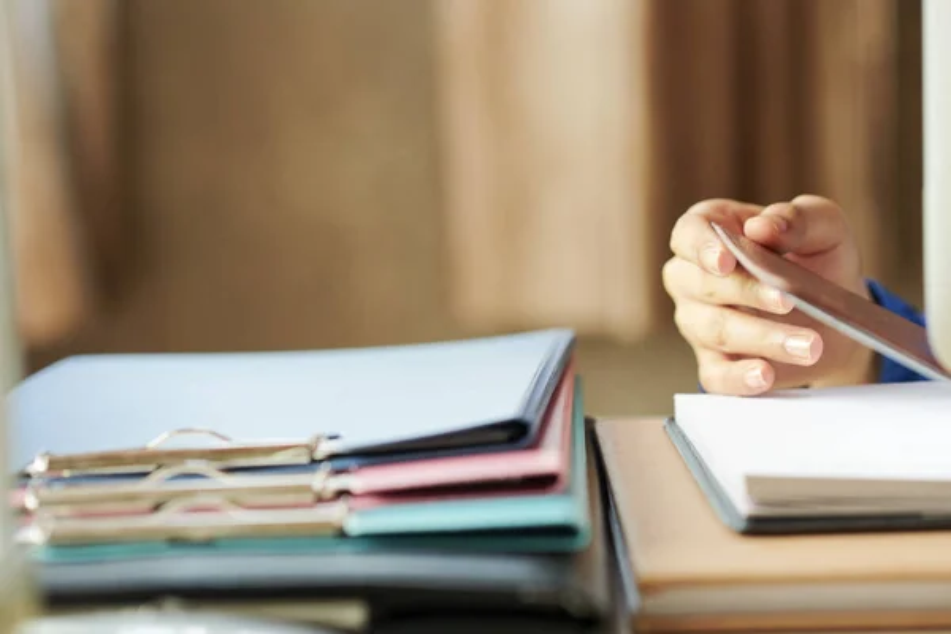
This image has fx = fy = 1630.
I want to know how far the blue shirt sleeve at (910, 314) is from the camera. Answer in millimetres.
1059 millimetres

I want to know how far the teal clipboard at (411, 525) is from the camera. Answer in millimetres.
609 millimetres

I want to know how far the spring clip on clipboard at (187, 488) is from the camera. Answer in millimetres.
646 millimetres

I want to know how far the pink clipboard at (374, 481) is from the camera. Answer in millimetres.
641 millimetres

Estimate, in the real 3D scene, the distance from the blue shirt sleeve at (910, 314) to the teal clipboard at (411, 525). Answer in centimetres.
55.1 centimetres

